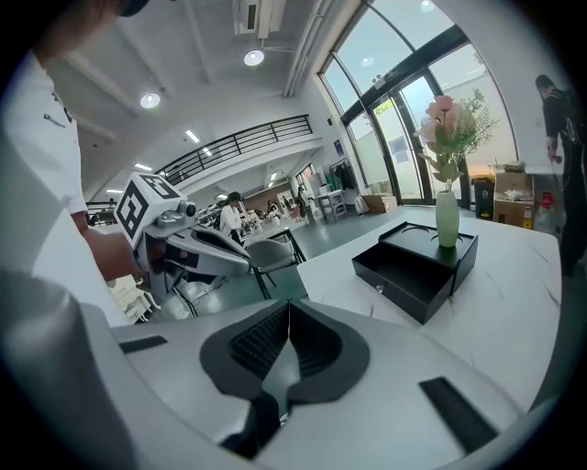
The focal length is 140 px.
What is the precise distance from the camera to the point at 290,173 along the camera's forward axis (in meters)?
5.052

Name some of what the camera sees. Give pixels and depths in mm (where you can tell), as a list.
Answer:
- table (513, 321)
- open-drawered box (413, 271): 278 mm

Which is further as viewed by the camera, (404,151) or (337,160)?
(337,160)

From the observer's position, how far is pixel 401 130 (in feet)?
6.679

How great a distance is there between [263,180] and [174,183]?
310.0cm

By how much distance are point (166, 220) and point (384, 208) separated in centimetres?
357.4

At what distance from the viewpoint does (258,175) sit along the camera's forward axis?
4.793 meters

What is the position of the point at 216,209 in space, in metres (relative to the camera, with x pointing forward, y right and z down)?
(3.990, -2.319, -0.705)

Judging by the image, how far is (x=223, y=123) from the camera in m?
3.546

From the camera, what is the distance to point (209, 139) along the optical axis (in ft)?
11.774

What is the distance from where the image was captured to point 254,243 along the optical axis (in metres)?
1.233

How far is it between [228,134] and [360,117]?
152.95 inches

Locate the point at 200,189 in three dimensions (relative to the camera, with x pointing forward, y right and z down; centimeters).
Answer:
(368.4, -276.7, -130.2)

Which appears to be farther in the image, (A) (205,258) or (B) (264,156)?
(B) (264,156)

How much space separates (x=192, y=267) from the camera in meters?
0.139

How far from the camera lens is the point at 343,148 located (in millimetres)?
3420

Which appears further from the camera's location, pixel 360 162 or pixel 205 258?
pixel 360 162

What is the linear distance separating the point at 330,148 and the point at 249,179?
2.997 metres
